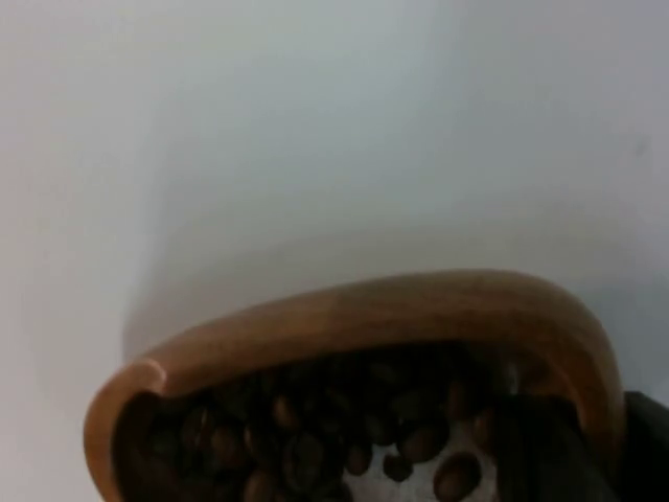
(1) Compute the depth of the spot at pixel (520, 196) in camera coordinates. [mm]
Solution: 130mm
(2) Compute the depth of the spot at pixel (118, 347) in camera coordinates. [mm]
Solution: 146mm
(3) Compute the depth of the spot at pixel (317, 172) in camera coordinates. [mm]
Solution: 133mm
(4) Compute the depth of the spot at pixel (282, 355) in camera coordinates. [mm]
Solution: 112mm
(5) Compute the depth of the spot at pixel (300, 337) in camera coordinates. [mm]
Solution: 112mm
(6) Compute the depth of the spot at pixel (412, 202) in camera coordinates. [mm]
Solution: 132mm
